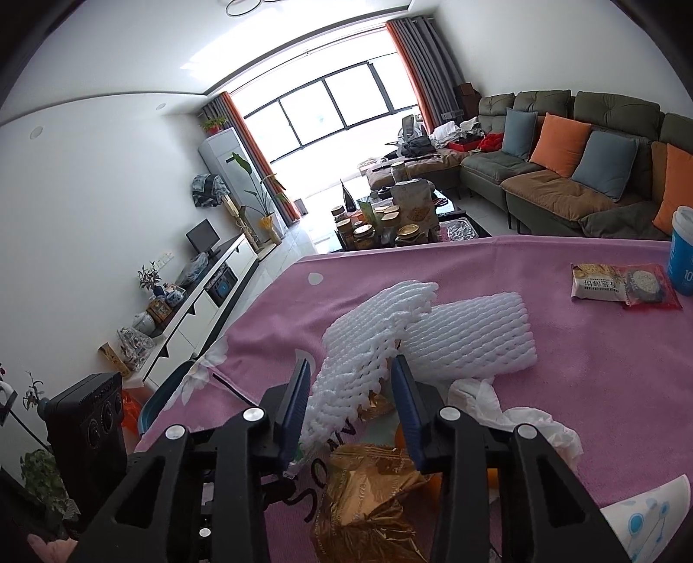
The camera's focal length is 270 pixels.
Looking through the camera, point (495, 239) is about 26.1 cm away.
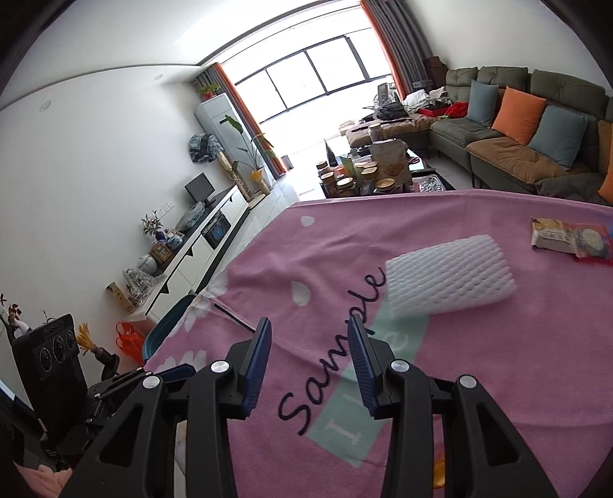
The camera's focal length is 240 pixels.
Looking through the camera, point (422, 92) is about 187.2 cm away.
